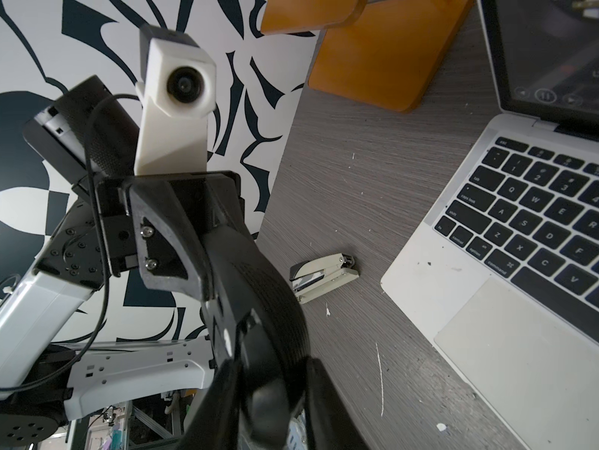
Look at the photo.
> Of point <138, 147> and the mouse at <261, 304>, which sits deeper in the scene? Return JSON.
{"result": "point <138, 147>"}
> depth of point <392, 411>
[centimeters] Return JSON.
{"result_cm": 30.6}
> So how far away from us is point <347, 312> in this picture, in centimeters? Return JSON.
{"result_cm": 38.6}
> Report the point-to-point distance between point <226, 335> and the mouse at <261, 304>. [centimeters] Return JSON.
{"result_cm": 2.4}
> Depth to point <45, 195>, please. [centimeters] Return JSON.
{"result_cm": 46.8}
